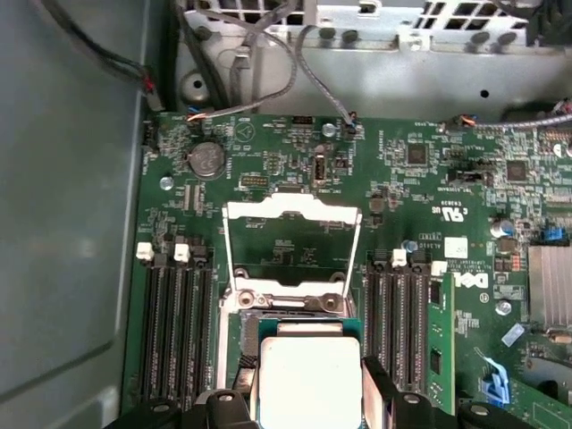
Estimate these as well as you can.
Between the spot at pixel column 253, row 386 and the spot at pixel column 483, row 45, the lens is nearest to the spot at pixel column 253, row 386.
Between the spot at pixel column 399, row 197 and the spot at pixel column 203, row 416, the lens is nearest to the spot at pixel column 203, row 416.
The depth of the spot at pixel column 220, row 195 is 20.8 cm.
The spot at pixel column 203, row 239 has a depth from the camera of 20.5 cm.
